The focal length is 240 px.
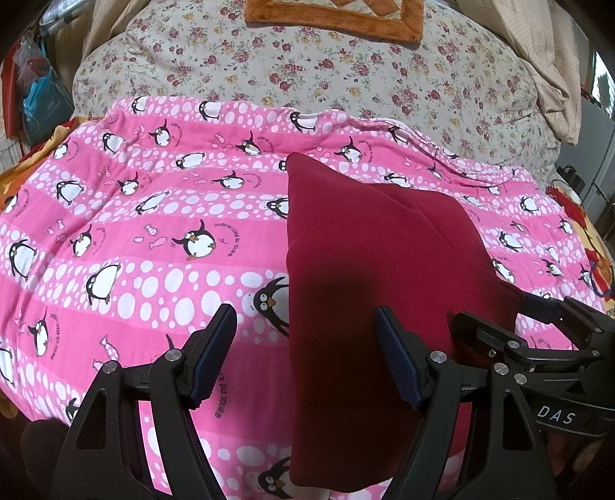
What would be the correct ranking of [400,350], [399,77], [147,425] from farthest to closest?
1. [399,77]
2. [147,425]
3. [400,350]

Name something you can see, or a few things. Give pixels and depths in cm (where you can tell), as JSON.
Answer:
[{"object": "dark red garment", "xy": [368, 277], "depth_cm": 13.6}, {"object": "pink penguin blanket", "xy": [153, 215], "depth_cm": 24.7}, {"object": "orange-bordered mat", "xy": [338, 19]}, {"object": "floral quilt", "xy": [346, 77], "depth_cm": 38.7}]

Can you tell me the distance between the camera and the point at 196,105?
0.366 meters

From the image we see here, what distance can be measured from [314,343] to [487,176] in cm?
57.7

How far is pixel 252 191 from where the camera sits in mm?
311

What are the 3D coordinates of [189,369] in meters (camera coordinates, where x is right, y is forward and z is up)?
(-0.039, 0.067, -0.040)

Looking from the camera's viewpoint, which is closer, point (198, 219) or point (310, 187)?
point (310, 187)

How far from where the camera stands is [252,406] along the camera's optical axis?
0.134m

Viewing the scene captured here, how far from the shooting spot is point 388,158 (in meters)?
0.414

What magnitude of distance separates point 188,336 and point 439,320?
177 mm

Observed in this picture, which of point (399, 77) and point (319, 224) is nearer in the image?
point (319, 224)

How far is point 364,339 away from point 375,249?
0.061 meters

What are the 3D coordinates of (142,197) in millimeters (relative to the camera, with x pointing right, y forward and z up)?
(-247, 293, 83)

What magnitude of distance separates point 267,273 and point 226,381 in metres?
0.098

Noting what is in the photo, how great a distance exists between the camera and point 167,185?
1.007ft

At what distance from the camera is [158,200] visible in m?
0.271

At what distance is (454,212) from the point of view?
0.200 metres

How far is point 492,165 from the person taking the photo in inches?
16.70
